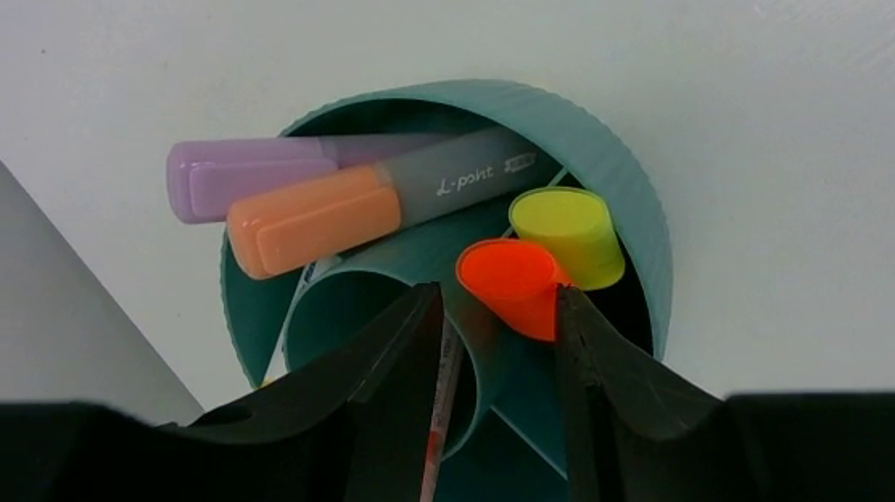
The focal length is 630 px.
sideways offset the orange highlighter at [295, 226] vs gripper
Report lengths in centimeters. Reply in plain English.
The lateral offset of the orange highlighter at [295, 226] from the gripper fingertips is 5.2 cm left.
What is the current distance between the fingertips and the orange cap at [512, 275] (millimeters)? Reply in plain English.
The straight-line distance between the gripper tips and the orange cap at [512, 275] is 7 mm.
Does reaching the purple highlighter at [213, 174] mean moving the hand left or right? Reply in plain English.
Relative to the end effector, the purple highlighter at [213, 174] falls on the left.
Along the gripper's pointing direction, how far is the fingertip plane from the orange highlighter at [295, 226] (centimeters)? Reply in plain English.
Moving straight along its axis, the tool tip reaches the level of the orange highlighter at [295, 226] after 2.3 cm.
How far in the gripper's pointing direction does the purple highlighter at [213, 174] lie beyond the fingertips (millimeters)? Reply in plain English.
Measured along the approach axis, the fingertips are short of the purple highlighter at [213, 174] by 34 mm.
